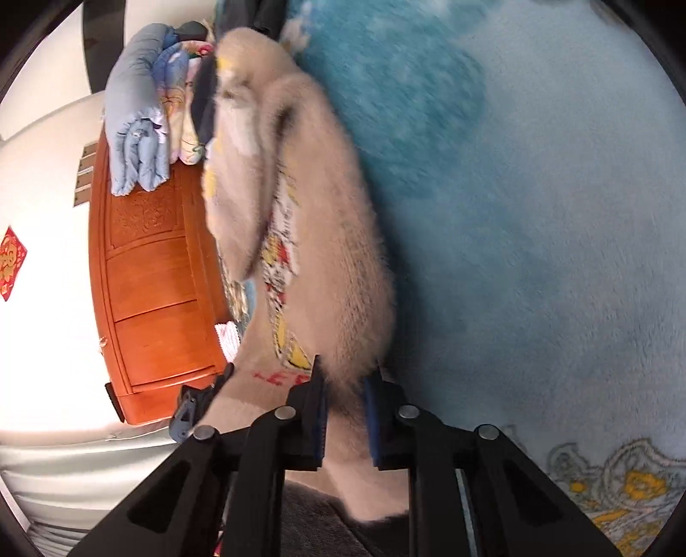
The camera sees pixel (466,459) at a depth of 0.066 meters.
Ranking the orange wooden headboard at pixel (154,278) and pixel (226,449) by depth, the farther comes out as the orange wooden headboard at pixel (154,278).
The camera's distance to pixel (361,93) is greater than its distance to pixel (490,289) by 0.030 meters.
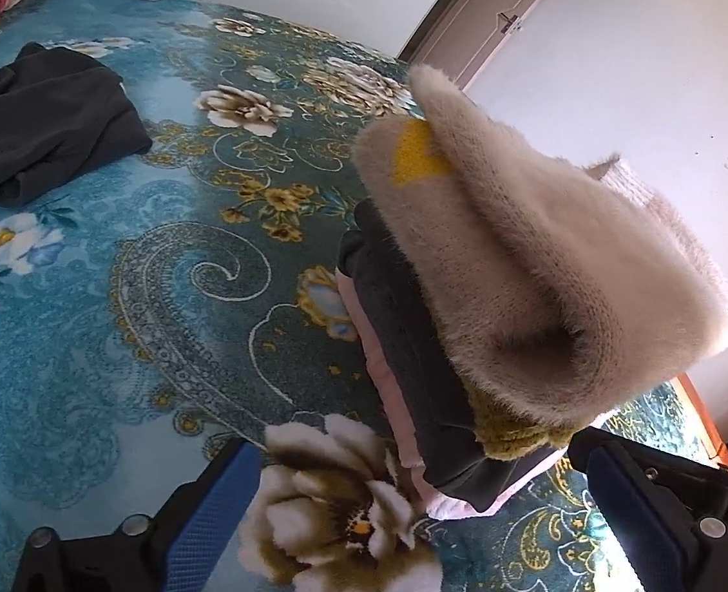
The camera sees the dark grey garment at pixel (414,361) at a depth of 0.241 meters.
Ranking pixel (386,21) and the teal floral bedspread at pixel (92,323) by depth, the farther comes out as pixel (386,21).
The camera's distance to pixel (540,186) is greater than its distance to the folded fluffy beige garment at pixel (543,271) by 0.039 meters.
